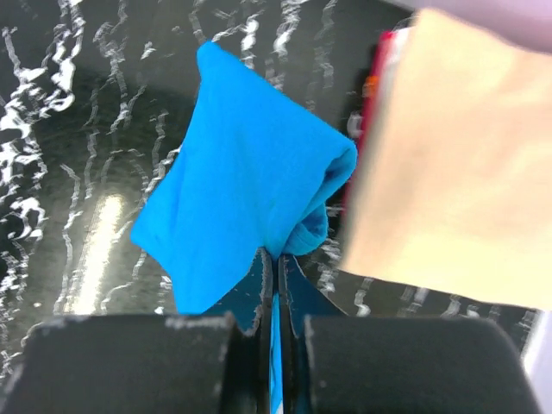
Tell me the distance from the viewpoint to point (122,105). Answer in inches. Roughly 13.3 in from the viewpoint.
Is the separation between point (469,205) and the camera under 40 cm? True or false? true
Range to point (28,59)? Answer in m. Depth: 0.326 m.
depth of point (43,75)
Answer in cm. 32.9 cm from the camera.
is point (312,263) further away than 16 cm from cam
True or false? true
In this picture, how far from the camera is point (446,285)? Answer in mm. That's 279 mm.
